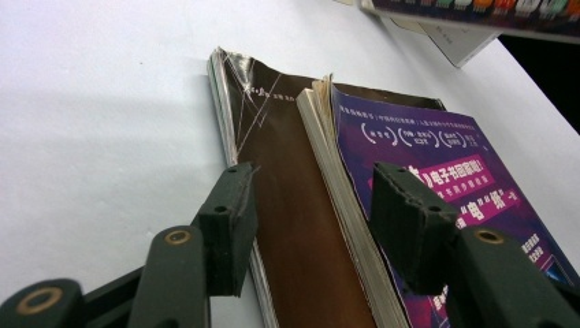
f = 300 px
The distance from the camera to pixel x=112, y=96 is 4.9 inches.
The distance from the camera to the stacked magazines at x=301, y=226 is 5.0 inches.
The distance from the camera to pixel x=133, y=212 is 4.1 inches.
The distance from the camera to pixel x=252, y=70 is 6.0 inches.
The distance from the camera to pixel x=285, y=194 is 5.1 inches.
The distance from the camera to pixel x=189, y=212 is 4.5 inches.
